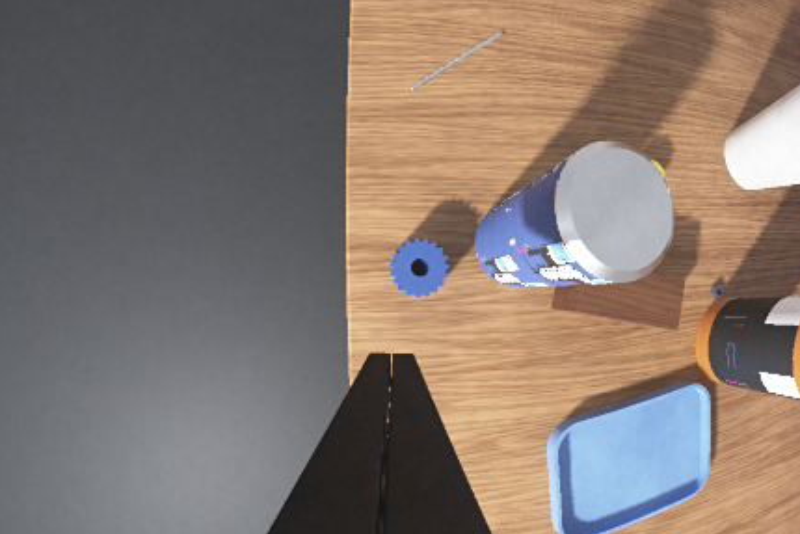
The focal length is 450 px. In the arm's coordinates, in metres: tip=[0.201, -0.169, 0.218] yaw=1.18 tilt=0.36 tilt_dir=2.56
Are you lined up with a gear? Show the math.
Gear: pixel (432, 268)
Spot straight below the gripper: (382, 327)
Error right in the image ~ 0.027 m
Error up in the image ~ 0.035 m
Image right, in the arm's axes = (cos(yaw), sin(yaw)) = (cos(1.18), sin(1.18)) = (0.381, 0.925)
Image up, in the arm's axes = (-sin(yaw), cos(yaw)) = (-0.925, 0.381)
Move = error right * image right + error up * image up = 0.027 * (0.381, 0.925) + 0.035 * (-0.925, 0.381) = (-0.022, 0.038) m
Goal = tip + move = (0.201, -0.169) + (-0.022, 0.038) = (0.179, -0.131) m
Length of the move = sqrt((-0.022)**2 + 0.038**2) = 0.044 m
Lined up (within 0.02 m)? 0.044 >= 0.02, so no
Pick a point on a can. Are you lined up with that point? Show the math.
Can: pixel (581, 222)
Spot straight below the gripper: (382, 327)
Error right in the image ~ 0.063 m
Error up in the image ~ 0.046 m
Image right, in the arm's axes = (cos(yaw), sin(yaw)) = (cos(1.18), sin(1.18)) = (0.381, 0.925)
Image up, in the arm's axes = (-sin(yaw), cos(yaw)) = (-0.925, 0.381)
Move = error right * image right + error up * image up = 0.063 * (0.381, 0.925) + 0.046 * (-0.925, 0.381) = (-0.019, 0.076) m
Goal = tip + move = (0.201, -0.169) + (-0.019, 0.076) = (0.182, -0.093) m
Length of the move = sqrt((-0.019)**2 + 0.076**2) = 0.078 m
Lined up (within 0.02 m)? 0.078 >= 0.02, so no
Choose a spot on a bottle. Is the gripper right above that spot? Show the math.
Bottle: pixel (793, 347)
Spot straight below the gripper: (382, 327)
Error right in the image ~ 0.232 m
Error up in the image ~ -0.017 m
Image right, in the arm's axes = (cos(yaw), sin(yaw)) = (cos(1.18), sin(1.18)) = (0.381, 0.925)
Image up, in the arm's axes = (-sin(yaw), cos(yaw)) = (-0.925, 0.381)
Move = error right * image right + error up * image up = 0.232 * (0.381, 0.925) + (-0.017) * (-0.925, 0.381) = (0.104, 0.208) m
Goal = tip + move = (0.201, -0.169) + (0.104, 0.208) = (0.305, 0.039) m
Length of the move = sqrt(0.104**2 + 0.208**2) = 0.233 m
Lined up (within 0.02 m)? 0.233 >= 0.02, so no
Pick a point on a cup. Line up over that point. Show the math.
Cup: pixel (799, 138)
Spot straight below the gripper: (382, 327)
Error right in the image ~ 0.270 m
Error up in the image ~ 0.116 m
Image right, in the arm's axes = (cos(yaw), sin(yaw)) = (cos(1.18), sin(1.18)) = (0.381, 0.925)
Image up, in the arm's axes = (-sin(yaw), cos(yaw)) = (-0.925, 0.381)
Move = error right * image right + error up * image up = 0.270 * (0.381, 0.925) + 0.116 * (-0.925, 0.381) = (-0.004, 0.294) m
Goal = tip + move = (0.201, -0.169) + (-0.004, 0.294) = (0.197, 0.125) m
Length of the move = sqrt((-0.004)**2 + 0.294**2) = 0.294 m
Lined up to begin with (within 0.02 m)? 0.294 >= 0.02, so no
